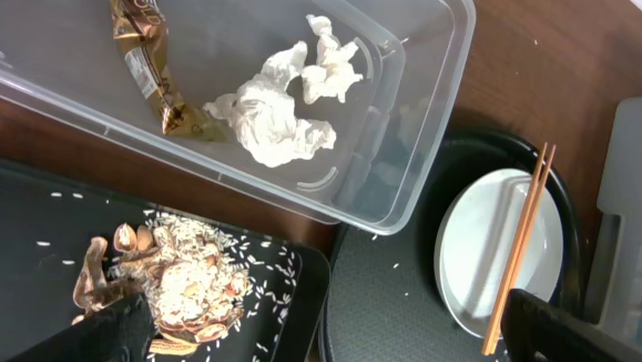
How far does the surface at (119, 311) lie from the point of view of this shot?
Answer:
8.2 cm
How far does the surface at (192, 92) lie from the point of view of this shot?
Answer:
28.0 cm
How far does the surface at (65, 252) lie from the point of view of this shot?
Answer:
25.2 cm
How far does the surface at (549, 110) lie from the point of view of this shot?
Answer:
44.9 cm
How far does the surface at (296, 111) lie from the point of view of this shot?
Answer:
31.3 cm
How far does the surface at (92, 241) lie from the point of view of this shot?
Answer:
25.7 cm
